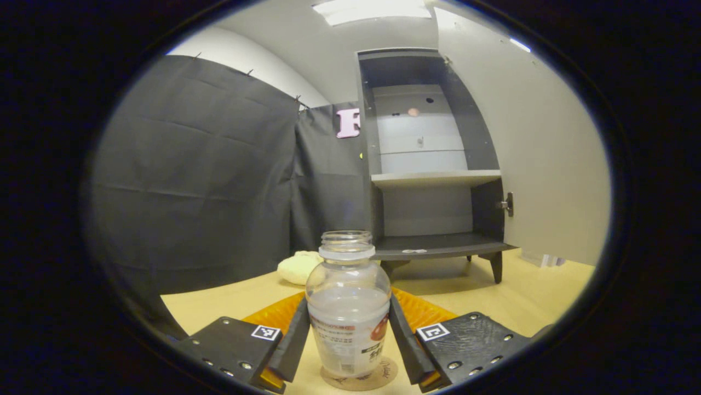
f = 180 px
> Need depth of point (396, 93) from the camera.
Its depth is about 0.734 metres.
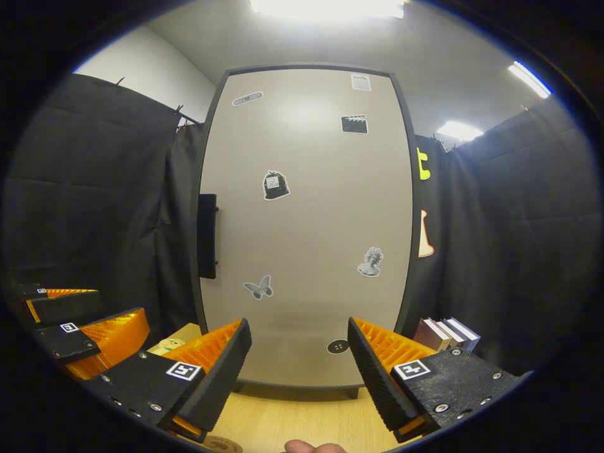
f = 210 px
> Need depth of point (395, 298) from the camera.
Its depth is about 0.290 metres.
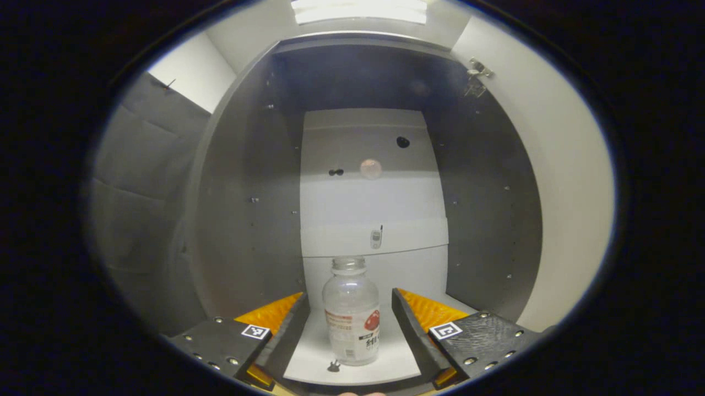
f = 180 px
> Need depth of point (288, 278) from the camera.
Its depth is about 0.287 metres.
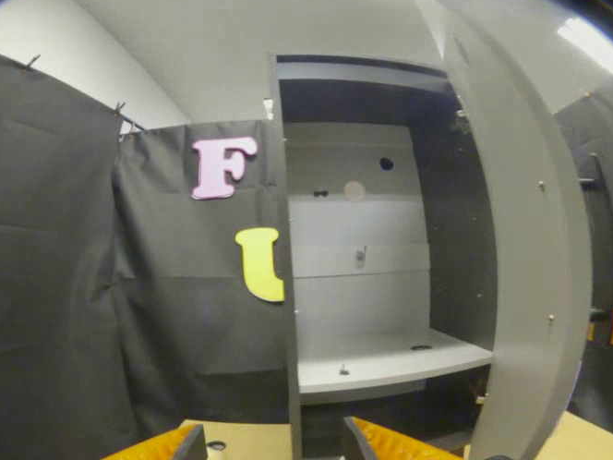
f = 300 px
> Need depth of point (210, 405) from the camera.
Its depth is about 0.891 metres.
